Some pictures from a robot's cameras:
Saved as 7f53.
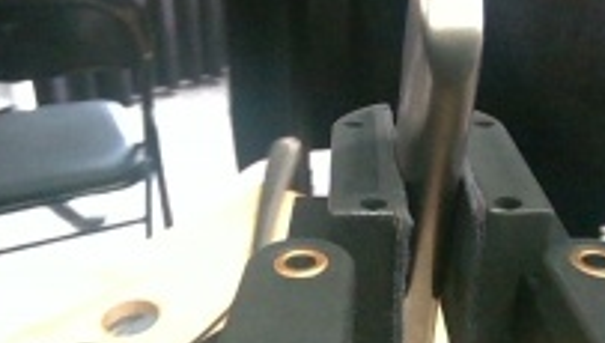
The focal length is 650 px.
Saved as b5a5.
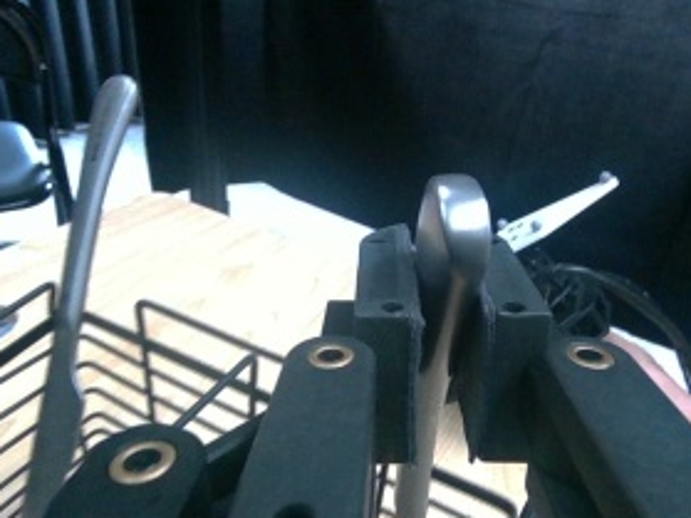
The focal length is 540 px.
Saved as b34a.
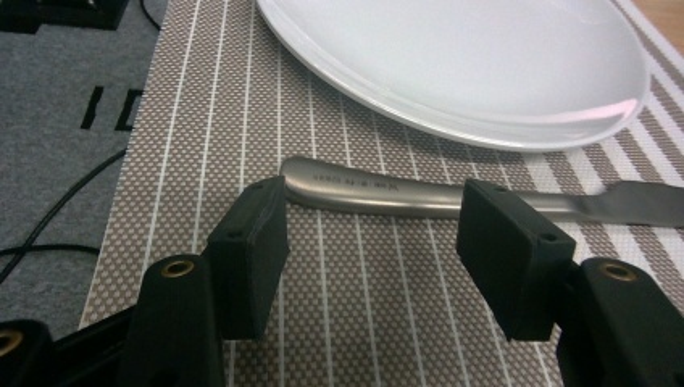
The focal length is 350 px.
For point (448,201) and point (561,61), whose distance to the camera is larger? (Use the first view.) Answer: Point (561,61) lies farther out.
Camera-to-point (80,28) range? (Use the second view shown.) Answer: Close to 2.13 m.
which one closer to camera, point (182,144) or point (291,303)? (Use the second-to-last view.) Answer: Point (291,303).
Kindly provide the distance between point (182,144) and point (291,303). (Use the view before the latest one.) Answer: About 1.14 m.
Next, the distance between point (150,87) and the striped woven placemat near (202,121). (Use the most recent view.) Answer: roughly 0.03 m
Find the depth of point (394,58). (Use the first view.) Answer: The depth is 1.60 m.
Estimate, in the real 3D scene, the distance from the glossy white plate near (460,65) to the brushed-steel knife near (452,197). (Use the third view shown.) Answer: Roughly 0.08 m.
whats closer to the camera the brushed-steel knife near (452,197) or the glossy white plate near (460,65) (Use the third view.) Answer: The brushed-steel knife is nearer the lens.
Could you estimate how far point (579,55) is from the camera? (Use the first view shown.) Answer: I'd say 1.24 m.
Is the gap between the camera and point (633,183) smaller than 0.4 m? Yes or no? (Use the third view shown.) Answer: yes
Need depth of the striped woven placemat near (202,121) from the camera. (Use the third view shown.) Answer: Roughly 0.13 m.
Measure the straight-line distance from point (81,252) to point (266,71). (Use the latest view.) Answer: Just about 0.74 m.
